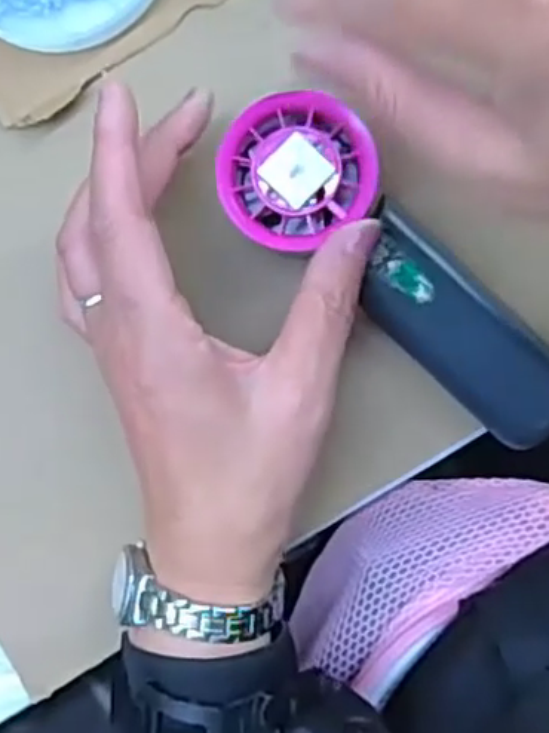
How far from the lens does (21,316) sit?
0.395 metres

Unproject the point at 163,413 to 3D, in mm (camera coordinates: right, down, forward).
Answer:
(-37, 15, 290)

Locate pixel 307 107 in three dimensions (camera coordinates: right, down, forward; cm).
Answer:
(1.2, -9.4, 31.8)

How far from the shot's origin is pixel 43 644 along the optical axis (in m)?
0.380

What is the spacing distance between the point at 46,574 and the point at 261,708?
11.9 centimetres

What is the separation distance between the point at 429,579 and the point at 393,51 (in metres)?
0.231

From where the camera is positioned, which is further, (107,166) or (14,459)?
(14,459)

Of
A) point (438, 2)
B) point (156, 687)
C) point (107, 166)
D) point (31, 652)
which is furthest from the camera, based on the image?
point (31, 652)

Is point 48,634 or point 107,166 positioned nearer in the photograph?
point 107,166

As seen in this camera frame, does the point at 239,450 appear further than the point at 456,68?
Yes

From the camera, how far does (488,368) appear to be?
0.335 m

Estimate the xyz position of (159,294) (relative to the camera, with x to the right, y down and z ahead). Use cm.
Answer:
(-3.8, -2.3, 28.4)

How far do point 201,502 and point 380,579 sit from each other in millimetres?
130

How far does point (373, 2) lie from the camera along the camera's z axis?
23.5 centimetres

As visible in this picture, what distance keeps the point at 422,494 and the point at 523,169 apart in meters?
0.209

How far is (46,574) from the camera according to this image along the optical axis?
38.4 centimetres

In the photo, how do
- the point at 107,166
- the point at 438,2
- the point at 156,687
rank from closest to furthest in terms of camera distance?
the point at 438,2 < the point at 107,166 < the point at 156,687

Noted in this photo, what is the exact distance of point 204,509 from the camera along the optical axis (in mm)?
299

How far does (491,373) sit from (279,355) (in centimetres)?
8.4

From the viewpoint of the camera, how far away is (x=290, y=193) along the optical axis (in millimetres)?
316

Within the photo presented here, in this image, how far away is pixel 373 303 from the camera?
33.0cm

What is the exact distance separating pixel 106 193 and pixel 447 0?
12.0 centimetres

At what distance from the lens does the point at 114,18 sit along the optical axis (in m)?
0.360
